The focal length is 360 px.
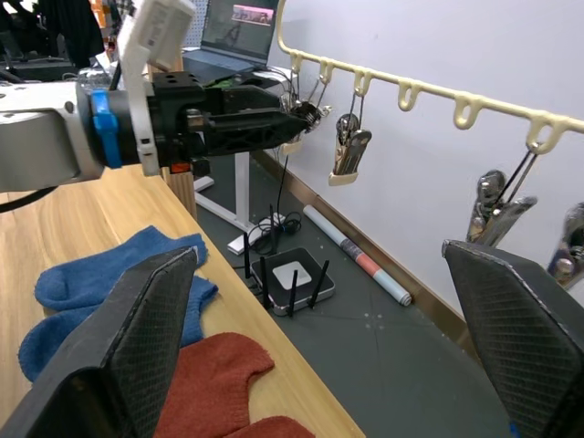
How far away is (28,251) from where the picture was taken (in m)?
0.420

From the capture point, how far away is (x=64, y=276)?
374 millimetres

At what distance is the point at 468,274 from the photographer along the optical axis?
93 millimetres

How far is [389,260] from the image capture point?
1265mm

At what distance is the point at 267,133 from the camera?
229mm

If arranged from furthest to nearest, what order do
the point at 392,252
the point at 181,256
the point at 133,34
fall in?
the point at 392,252, the point at 133,34, the point at 181,256

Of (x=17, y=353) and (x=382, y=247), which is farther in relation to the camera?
(x=382, y=247)

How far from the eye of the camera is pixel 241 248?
1347mm

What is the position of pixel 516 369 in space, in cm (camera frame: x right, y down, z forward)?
(4.6, 3.2, 7.3)

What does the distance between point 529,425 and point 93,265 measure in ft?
1.399

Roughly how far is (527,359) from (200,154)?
0.201 meters

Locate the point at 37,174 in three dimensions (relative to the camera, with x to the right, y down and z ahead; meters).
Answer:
(-0.142, -0.023, 0.195)

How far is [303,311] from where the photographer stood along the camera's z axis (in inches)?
45.20

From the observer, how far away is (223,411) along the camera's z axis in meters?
0.270

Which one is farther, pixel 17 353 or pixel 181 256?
pixel 17 353

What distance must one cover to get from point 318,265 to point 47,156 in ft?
3.655

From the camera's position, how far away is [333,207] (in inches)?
59.61

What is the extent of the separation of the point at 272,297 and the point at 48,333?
0.843 m

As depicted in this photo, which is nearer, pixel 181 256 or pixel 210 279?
pixel 181 256

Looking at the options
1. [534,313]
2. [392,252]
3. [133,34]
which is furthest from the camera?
[392,252]

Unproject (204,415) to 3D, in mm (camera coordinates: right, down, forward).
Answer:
(-66, 152, 267)

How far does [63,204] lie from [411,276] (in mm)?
1030

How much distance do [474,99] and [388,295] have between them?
1.111 metres
